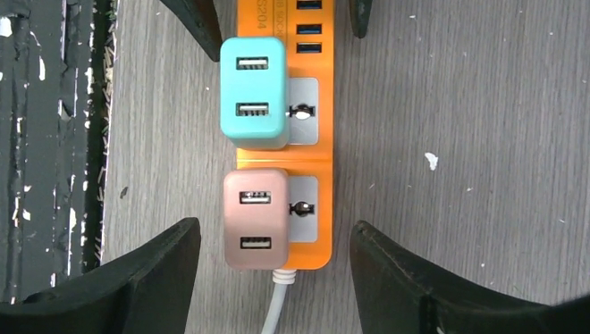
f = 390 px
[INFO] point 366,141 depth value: 226mm
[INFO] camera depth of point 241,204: 150mm
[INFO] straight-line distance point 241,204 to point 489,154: 154mm
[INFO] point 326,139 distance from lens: 196mm
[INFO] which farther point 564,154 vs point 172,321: point 564,154
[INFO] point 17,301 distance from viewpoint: 226mm
